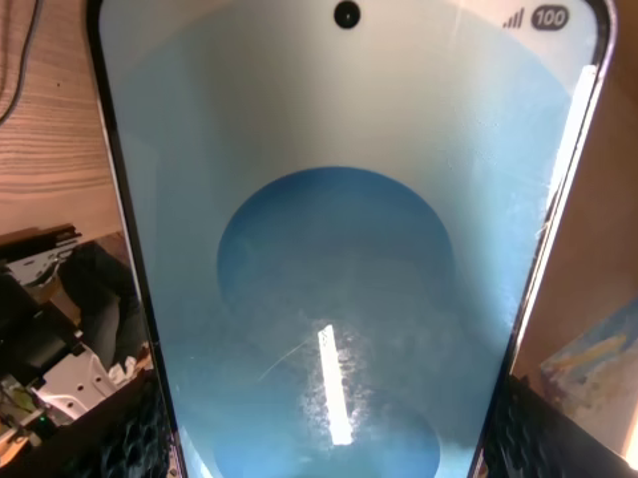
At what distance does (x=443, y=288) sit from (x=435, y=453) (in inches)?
1.70

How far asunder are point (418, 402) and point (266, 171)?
5.7 centimetres

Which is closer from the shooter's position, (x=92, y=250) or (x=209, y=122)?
(x=209, y=122)

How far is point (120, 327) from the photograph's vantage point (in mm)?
1763

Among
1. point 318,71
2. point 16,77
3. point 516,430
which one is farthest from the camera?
point 16,77

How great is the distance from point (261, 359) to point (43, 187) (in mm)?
515

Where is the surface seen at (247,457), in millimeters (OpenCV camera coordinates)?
(-16, 50, 99)

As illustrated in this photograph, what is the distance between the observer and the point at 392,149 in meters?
0.065

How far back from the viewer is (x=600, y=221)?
0.799 meters

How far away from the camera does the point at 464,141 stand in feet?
0.210

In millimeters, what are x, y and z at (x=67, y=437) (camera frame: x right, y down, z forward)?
(-38, 30, 65)

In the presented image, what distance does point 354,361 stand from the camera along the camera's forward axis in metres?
0.084

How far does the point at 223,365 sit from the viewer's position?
0.087 meters

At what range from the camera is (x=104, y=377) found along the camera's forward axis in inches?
19.21

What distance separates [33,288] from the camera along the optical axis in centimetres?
59.0

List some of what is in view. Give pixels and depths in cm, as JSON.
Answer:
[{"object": "phone", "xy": [342, 266], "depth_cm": 7.5}]

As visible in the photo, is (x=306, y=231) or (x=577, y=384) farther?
(x=577, y=384)
